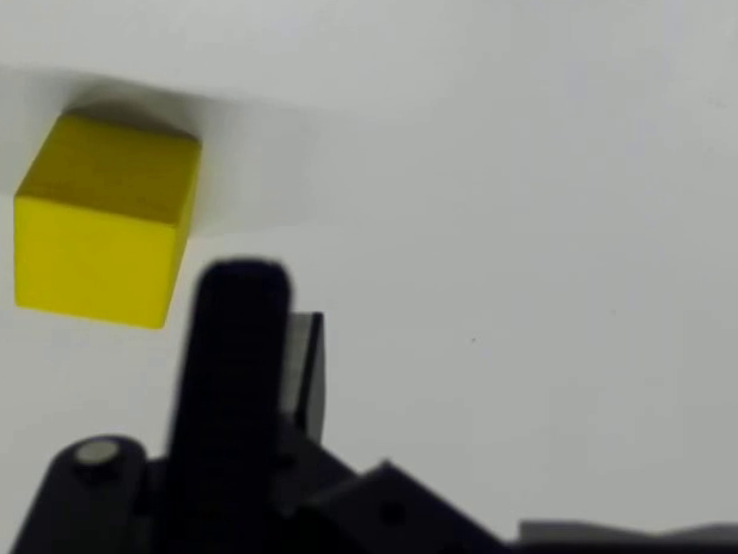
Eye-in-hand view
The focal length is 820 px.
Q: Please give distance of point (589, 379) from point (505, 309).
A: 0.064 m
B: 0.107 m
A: A
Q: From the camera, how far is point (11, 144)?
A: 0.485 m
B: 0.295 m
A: B
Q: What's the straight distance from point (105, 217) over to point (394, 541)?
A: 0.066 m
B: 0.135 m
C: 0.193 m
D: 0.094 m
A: C
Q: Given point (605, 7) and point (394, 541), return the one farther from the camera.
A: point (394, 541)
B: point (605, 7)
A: B
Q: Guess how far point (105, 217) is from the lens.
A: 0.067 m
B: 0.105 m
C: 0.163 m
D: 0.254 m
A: D
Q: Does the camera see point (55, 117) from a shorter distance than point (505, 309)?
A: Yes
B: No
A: A
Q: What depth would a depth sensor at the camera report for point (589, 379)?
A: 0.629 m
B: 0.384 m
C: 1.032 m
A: B
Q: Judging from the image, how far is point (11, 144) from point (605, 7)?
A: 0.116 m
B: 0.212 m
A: B
